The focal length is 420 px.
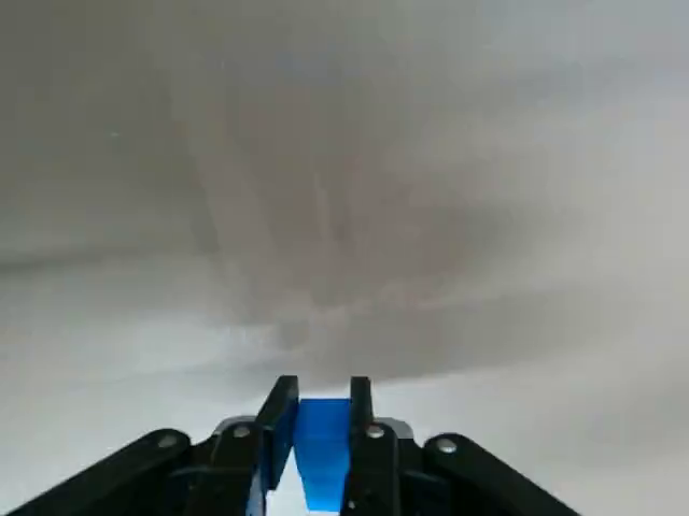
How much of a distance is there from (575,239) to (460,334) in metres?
0.067

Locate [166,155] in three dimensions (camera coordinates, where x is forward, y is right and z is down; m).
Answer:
(0.153, -0.066, -0.040)

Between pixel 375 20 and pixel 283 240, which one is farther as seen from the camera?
pixel 283 240

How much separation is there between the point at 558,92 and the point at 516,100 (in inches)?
0.63

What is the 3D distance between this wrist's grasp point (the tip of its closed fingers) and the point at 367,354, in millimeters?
48

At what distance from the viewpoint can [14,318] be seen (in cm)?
17.7

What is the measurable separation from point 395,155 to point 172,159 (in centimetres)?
8.3

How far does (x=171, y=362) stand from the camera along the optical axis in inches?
7.60

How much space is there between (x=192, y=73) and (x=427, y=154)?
0.089m

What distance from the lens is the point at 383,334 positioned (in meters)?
0.195

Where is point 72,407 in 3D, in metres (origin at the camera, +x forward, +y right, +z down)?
(0.200, -0.132, 0.070)

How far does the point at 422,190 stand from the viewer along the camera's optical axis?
6.56 inches

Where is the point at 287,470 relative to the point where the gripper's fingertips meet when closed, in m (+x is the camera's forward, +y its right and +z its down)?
(0.061, -0.022, 0.057)

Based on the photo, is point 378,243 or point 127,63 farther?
point 378,243

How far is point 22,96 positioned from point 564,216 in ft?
0.686

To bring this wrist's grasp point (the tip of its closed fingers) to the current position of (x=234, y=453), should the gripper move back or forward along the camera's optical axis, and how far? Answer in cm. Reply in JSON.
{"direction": "back", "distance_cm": 5.7}

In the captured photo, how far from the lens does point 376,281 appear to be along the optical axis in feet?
0.601

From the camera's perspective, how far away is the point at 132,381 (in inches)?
7.71

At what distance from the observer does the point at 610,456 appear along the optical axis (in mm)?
247

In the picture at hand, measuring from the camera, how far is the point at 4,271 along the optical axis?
167 mm

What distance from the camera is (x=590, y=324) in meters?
0.203

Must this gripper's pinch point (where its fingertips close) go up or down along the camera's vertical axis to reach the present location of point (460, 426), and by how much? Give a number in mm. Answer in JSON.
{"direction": "down", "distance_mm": 37}

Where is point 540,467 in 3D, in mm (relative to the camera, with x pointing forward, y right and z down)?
(240, 113, 118)

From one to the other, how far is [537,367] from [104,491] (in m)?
0.195

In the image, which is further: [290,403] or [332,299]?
[332,299]
